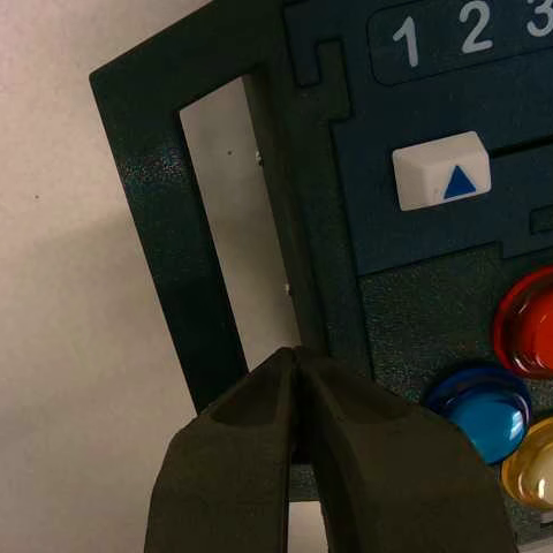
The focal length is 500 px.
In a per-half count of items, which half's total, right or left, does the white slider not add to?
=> Left.
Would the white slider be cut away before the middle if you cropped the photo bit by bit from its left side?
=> No.
